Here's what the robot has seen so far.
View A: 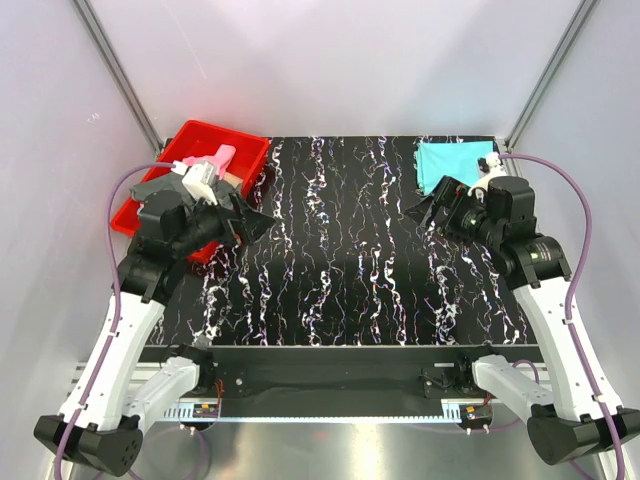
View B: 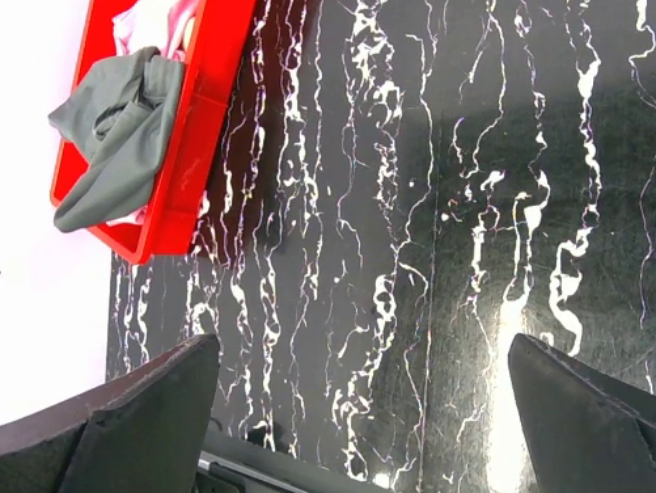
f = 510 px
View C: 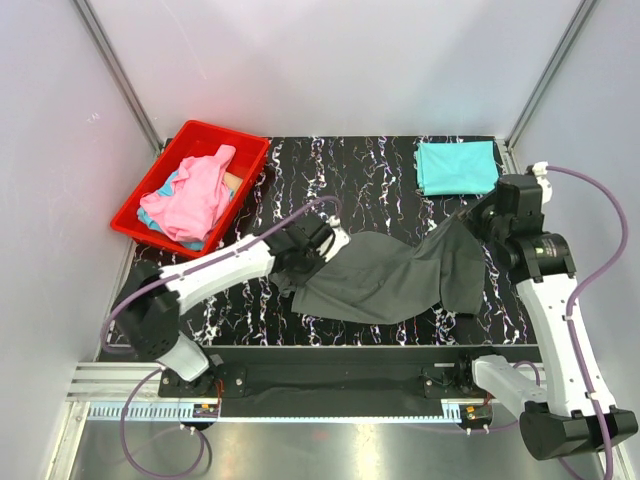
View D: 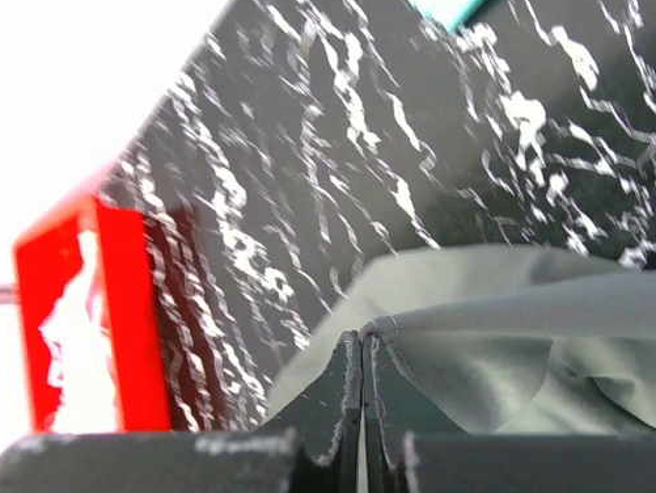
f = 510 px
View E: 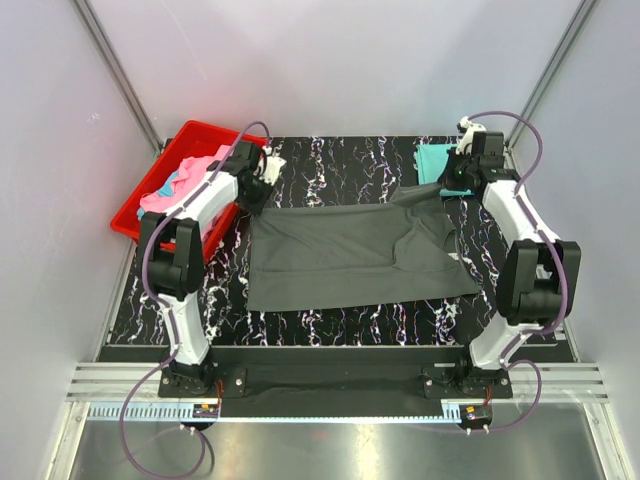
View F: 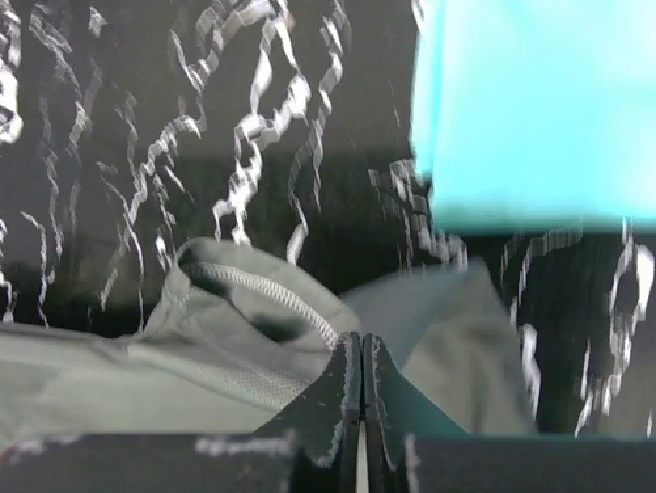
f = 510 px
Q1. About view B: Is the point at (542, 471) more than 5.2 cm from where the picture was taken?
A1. yes

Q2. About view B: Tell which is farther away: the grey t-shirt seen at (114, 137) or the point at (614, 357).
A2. The more distant is the grey t-shirt seen at (114, 137).

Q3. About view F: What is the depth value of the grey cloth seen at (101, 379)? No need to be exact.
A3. Close to 30 cm.

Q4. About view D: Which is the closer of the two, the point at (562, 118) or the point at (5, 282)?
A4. That's the point at (562, 118).

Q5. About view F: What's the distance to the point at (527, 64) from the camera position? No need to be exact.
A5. It's 27 cm away.

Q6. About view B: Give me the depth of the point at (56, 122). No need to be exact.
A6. Looks like 73 cm.

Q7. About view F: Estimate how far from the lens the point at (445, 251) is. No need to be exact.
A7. It's about 29 cm away.

